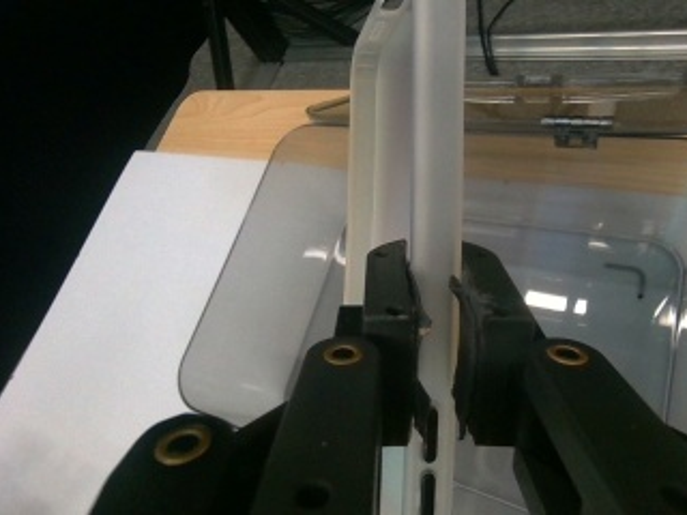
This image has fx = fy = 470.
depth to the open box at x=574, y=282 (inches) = 10.7
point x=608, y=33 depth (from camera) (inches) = 41.3
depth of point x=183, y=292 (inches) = 16.0
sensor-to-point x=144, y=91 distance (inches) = 50.3
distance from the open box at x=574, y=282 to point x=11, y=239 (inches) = 42.1
